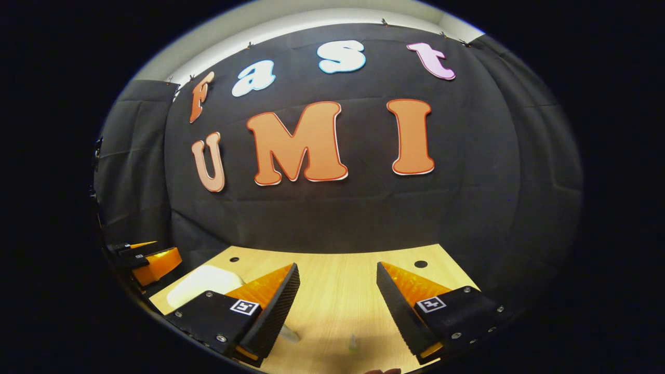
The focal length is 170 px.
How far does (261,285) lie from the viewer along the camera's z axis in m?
0.10

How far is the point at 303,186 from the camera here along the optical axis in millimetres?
624

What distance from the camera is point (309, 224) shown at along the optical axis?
67.8cm

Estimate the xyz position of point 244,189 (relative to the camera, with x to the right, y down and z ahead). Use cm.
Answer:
(-38.6, -0.9, 65.9)

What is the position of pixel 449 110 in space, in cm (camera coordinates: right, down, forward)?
(45.9, -36.1, 46.7)

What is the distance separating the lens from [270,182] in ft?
2.06

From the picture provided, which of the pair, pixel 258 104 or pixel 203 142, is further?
pixel 203 142

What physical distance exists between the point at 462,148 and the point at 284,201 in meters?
0.77

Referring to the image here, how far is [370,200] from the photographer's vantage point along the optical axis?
2.019 feet

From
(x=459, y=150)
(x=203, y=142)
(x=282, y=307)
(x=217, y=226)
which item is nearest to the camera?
(x=282, y=307)

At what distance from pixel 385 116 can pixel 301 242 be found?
683 millimetres

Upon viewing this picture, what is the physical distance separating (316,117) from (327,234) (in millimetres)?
522

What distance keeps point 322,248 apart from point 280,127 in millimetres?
598

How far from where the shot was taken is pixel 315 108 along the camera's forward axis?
1.720 ft

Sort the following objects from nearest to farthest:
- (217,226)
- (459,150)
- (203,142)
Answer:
(459,150), (203,142), (217,226)

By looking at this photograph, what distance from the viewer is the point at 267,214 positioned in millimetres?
688

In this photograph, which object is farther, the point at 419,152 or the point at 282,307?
the point at 419,152

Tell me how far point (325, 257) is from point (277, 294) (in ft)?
2.14

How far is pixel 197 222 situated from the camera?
0.76 m

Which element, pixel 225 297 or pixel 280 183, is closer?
pixel 225 297

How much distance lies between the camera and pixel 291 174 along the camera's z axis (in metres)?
0.61

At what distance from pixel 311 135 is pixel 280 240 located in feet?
1.78

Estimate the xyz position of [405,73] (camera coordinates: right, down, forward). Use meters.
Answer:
(0.279, -0.517, 0.444)
